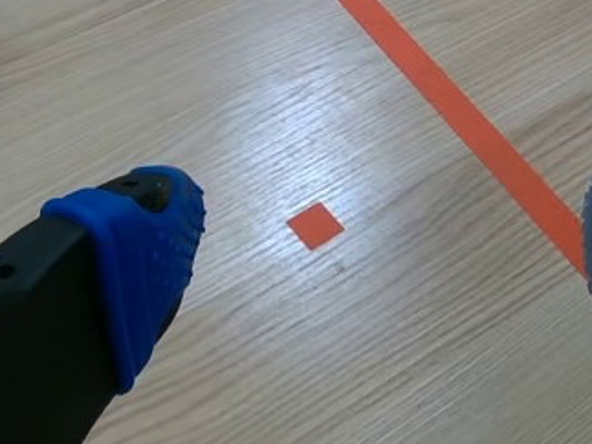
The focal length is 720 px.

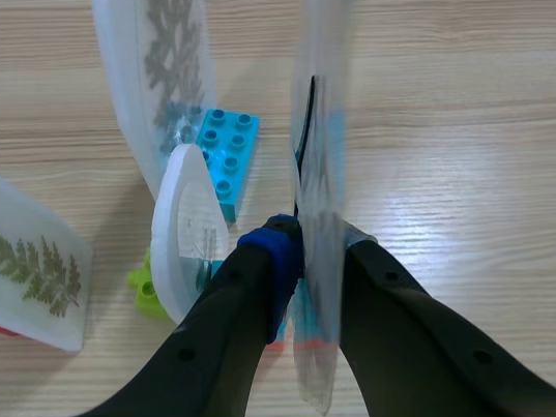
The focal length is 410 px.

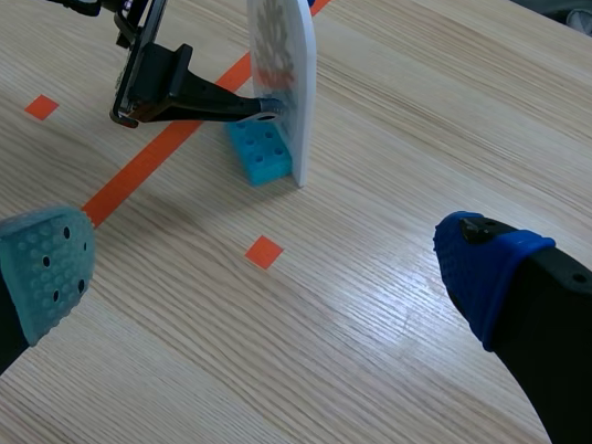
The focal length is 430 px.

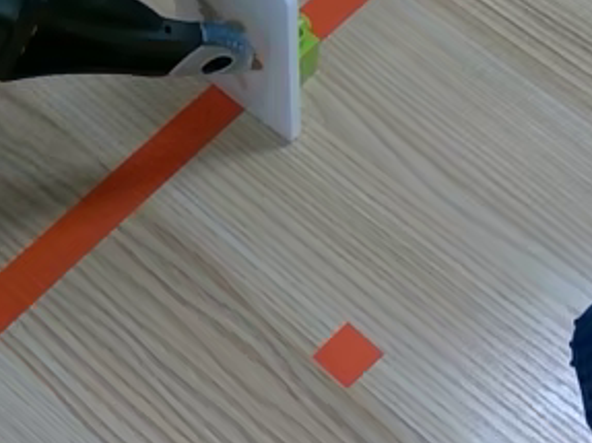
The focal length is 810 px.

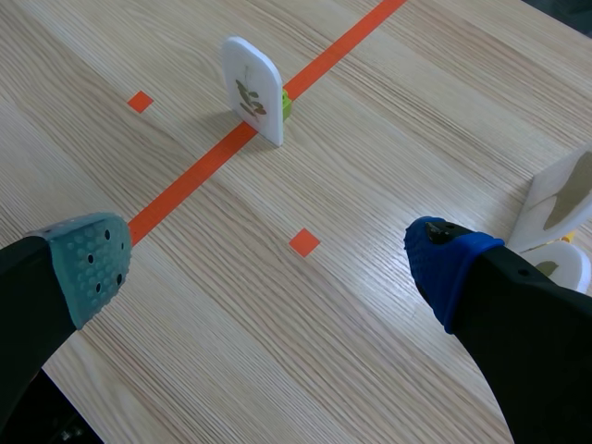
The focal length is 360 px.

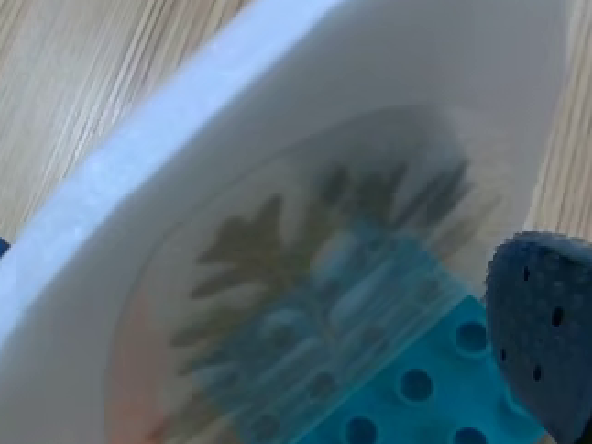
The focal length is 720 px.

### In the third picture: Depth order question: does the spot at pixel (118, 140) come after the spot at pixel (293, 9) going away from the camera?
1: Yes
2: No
1

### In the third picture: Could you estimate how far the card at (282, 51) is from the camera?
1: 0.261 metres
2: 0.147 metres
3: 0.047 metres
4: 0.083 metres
1

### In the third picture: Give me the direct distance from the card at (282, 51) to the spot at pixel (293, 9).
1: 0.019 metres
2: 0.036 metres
2

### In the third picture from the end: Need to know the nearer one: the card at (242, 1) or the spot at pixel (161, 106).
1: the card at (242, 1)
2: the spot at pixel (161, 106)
1

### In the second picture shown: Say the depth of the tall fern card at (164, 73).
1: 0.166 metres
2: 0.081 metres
1

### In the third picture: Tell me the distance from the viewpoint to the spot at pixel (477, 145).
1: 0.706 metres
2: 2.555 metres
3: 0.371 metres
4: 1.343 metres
3

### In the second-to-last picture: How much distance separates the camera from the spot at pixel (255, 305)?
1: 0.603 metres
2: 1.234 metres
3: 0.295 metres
3

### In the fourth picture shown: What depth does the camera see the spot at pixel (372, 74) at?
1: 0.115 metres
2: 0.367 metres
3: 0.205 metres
2

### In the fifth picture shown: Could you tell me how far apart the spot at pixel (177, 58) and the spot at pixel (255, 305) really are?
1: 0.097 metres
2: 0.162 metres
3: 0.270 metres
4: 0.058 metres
3

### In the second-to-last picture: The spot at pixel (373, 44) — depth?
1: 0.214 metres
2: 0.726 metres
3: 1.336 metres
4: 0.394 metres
4

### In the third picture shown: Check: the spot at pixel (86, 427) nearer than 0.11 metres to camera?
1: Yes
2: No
2

